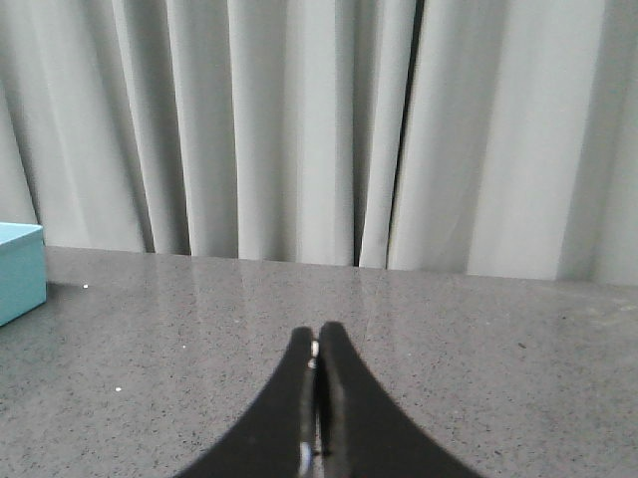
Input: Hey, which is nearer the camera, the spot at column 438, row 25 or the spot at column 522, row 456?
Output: The spot at column 522, row 456.
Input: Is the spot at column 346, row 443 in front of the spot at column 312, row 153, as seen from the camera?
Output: Yes.
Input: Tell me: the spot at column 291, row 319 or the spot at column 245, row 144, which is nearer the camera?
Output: The spot at column 291, row 319.
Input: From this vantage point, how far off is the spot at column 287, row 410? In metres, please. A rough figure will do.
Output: Roughly 0.08 meters.
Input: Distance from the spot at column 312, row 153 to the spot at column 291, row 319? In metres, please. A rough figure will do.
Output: Roughly 0.25 meters.
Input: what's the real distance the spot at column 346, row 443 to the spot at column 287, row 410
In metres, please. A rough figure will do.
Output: Roughly 0.01 meters.
